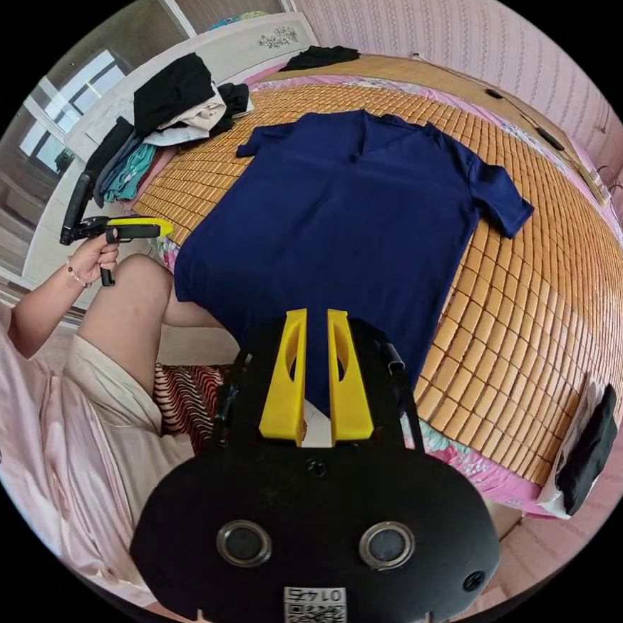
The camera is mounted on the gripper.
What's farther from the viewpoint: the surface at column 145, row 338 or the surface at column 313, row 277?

The surface at column 145, row 338

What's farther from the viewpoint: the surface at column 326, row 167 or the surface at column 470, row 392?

The surface at column 326, row 167

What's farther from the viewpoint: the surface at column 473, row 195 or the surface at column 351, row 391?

The surface at column 473, row 195

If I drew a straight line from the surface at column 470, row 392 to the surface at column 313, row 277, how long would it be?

25.7cm

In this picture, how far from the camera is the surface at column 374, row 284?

24.4cm

